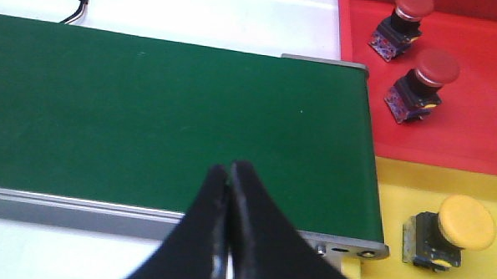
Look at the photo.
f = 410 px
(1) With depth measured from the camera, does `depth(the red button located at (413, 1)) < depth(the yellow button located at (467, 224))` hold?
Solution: no
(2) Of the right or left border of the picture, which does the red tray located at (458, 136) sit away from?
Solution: left
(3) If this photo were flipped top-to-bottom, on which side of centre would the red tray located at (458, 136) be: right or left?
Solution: right
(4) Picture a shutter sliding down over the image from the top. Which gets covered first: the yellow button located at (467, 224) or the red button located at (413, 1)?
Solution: the red button
